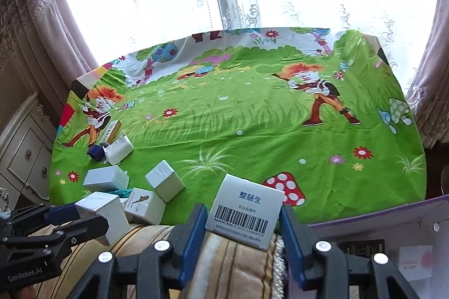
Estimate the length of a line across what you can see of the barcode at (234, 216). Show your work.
Physical size ≈ 3.1 cm
Endpoints: (216, 211), (266, 227)
Size in pixels = √((266 - 216)² + (227 - 211)²) = 52 px
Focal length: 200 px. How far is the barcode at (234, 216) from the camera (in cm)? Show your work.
Depth = focal length × physical size / size in pixels = 200 × 3.1 / 52 = 11.9 cm
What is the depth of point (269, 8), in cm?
57.3
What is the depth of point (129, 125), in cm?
43.5
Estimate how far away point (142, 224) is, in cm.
24.4
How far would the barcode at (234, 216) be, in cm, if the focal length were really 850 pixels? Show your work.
Depth = focal length × physical size / size in pixels = 850 × 3.1 / 52 = 50.7 cm
